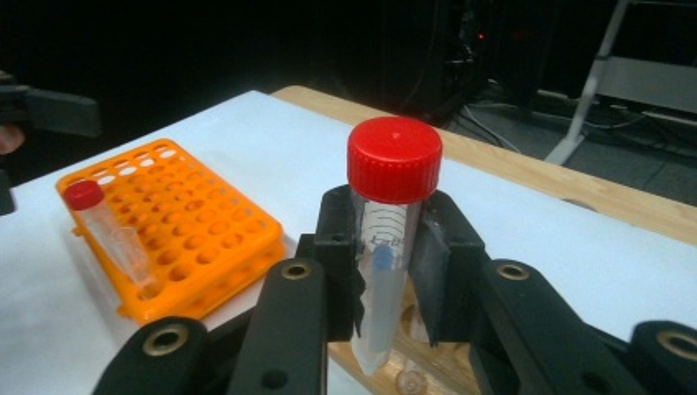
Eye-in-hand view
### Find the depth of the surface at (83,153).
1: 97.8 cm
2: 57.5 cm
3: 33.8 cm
1

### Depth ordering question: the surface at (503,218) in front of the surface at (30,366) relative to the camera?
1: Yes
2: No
2

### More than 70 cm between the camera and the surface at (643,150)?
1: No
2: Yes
2

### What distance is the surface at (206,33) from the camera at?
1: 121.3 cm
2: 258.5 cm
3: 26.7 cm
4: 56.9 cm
1

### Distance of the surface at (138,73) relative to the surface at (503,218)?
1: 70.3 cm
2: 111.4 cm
2

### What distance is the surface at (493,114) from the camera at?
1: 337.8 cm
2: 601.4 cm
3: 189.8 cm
3

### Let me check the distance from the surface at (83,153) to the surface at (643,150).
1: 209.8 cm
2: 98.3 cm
1

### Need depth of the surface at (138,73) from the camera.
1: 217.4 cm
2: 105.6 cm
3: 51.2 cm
2

